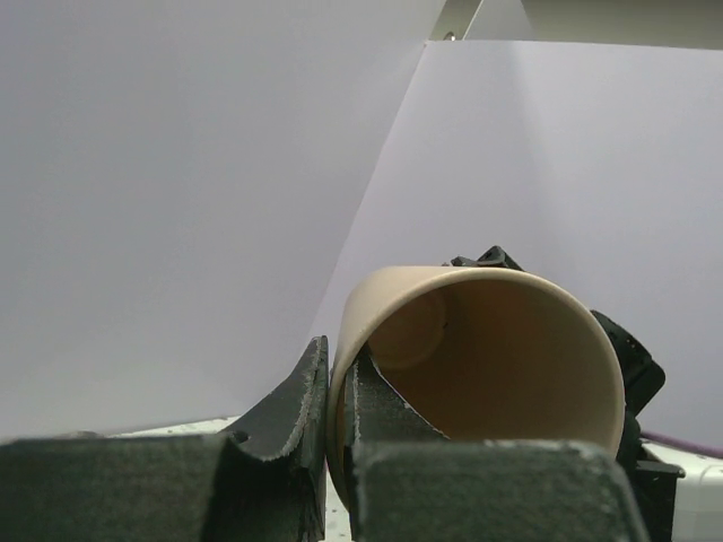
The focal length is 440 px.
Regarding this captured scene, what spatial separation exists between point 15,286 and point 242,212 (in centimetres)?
33.3

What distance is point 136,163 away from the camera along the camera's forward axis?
0.591m

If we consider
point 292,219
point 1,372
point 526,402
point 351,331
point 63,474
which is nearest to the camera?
point 63,474

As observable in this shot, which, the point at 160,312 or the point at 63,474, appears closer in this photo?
the point at 63,474

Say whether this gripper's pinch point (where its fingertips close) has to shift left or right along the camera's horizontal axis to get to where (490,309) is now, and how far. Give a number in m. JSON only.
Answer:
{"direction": "right", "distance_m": 0.060}

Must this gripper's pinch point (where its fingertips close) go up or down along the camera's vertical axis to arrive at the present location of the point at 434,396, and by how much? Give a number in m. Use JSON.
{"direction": "down", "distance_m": 0.032}

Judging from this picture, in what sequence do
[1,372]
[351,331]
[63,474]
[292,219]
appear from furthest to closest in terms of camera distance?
[292,219], [1,372], [351,331], [63,474]

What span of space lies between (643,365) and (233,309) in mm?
677

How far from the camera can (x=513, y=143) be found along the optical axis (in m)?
0.811

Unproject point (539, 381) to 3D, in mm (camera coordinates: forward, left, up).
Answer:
(158, -62, -38)

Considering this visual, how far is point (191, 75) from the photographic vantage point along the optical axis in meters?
0.606

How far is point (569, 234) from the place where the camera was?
73.8cm

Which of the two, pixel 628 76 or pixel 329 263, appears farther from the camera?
pixel 329 263

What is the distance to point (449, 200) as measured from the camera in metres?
0.871

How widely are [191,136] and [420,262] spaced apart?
47.5cm

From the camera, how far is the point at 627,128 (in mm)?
707

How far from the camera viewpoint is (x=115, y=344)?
0.663 metres

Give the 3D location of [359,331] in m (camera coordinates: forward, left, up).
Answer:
(0.117, 0.002, -0.015)

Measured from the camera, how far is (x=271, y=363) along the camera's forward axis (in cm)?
95.9

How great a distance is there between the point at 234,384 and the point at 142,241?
14.75 inches

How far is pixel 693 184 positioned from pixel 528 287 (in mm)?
686

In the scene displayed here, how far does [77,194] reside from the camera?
550mm

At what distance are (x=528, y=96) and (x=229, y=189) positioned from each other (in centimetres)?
56.2

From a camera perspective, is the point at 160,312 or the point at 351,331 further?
the point at 160,312

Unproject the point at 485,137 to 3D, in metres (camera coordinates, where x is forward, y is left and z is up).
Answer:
(0.846, -0.224, 0.265)

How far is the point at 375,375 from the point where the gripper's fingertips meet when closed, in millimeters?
42

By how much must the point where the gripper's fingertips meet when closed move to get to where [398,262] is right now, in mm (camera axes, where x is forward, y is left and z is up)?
(770, -69, 50)
